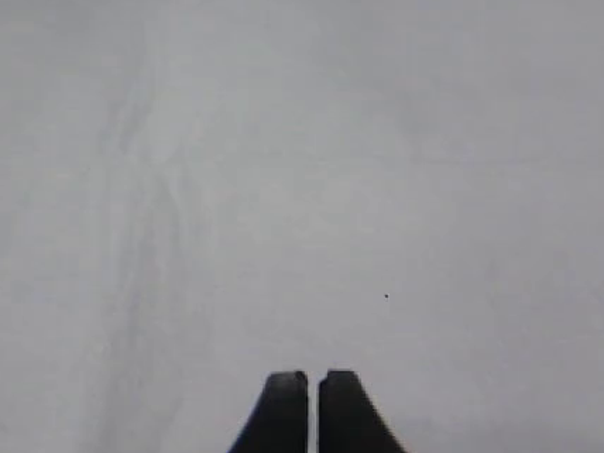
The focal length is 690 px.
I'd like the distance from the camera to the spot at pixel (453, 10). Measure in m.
Estimated at 0.393 m.
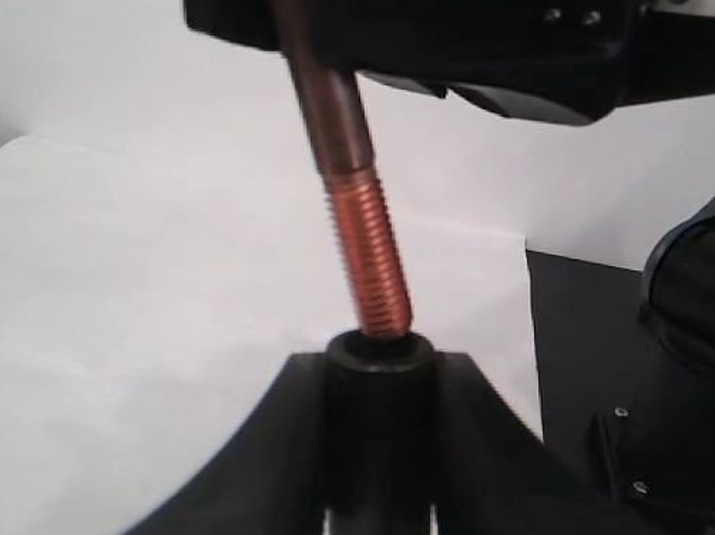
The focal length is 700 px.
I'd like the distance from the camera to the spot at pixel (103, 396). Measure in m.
Estimated at 0.452 m.
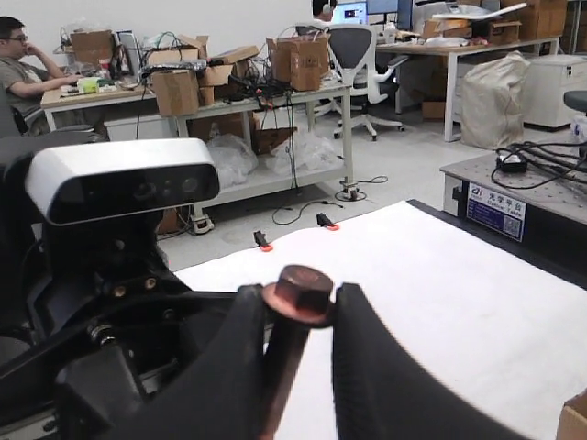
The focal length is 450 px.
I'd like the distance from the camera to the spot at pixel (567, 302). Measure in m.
Estimated at 0.561 m.
